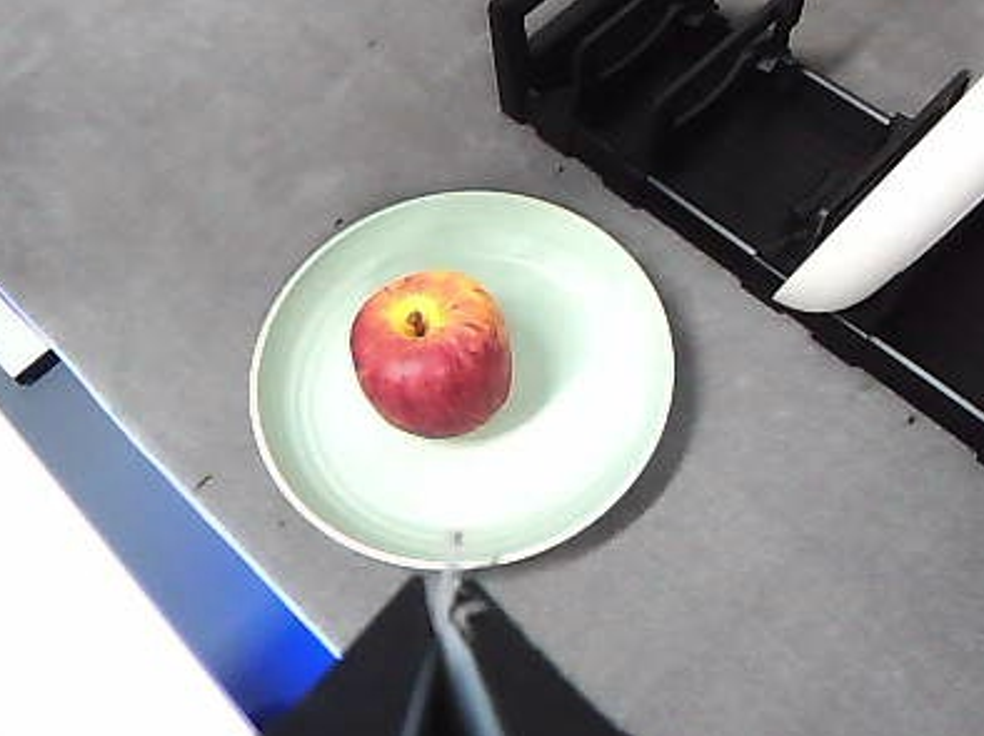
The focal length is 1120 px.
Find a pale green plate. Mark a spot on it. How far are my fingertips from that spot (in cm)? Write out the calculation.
Where the fingertips would meet: at (443, 605), depth ≈ 13.4 cm
Pale green plate: at (488, 497), depth ≈ 51.5 cm
Forward = object depth − fingertip depth = 51.5 − 13.4 = 38.1 cm
Right of the fingertips ≈ 2.0 cm
Down from the fingertips ≈ 2.5 cm
Distance = √(forward² + right² + down²) = √(38.1² + 2.0² + 2.5²) = 38.2 cm
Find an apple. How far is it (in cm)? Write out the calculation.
Pixel: (433, 355)
Opposite edges: (413, 276), (453, 436)
Span in the image = √((453 − 413)² + (436 − 276)²) = 165 px
Real span ≈ 7.3 cm
Distance = focal length × real span ÷ span in the image = 1120 × 7.3 ÷ 165 = 49.6 cm
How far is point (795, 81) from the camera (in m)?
0.584
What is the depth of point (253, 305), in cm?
58.3
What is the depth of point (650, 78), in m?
0.604
